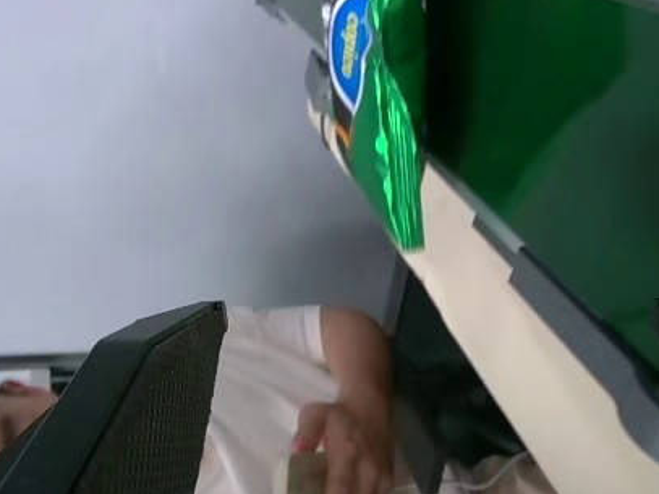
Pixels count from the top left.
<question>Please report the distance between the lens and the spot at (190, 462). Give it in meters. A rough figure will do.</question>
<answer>0.09 meters</answer>
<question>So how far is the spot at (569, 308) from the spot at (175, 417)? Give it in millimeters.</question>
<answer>111 millimeters</answer>
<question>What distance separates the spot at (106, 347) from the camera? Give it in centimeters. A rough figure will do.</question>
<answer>8 centimeters</answer>
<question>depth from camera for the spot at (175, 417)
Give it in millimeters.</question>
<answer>82 millimeters</answer>
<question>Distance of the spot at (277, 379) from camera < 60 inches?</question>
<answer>yes</answer>
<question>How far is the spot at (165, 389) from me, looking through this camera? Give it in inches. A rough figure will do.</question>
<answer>3 inches</answer>
